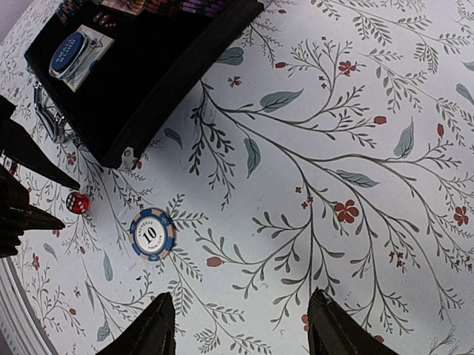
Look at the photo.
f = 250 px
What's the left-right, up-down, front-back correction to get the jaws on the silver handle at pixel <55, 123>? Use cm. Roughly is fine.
18 centimeters left, 5 centimeters up and 14 centimeters forward.
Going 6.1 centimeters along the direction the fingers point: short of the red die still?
Yes.
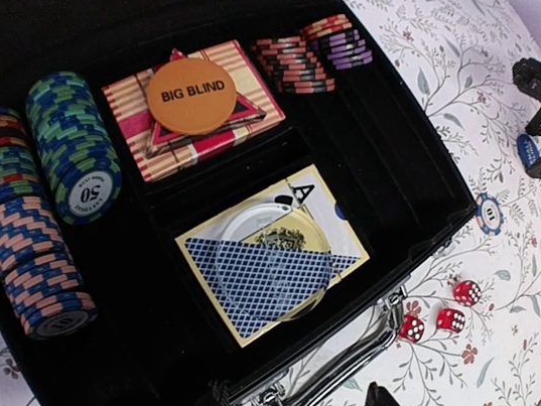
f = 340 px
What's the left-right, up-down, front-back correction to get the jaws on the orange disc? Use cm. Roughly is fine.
6 centimeters left, 8 centimeters up and 12 centimeters forward.
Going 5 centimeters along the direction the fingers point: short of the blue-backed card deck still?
Yes.
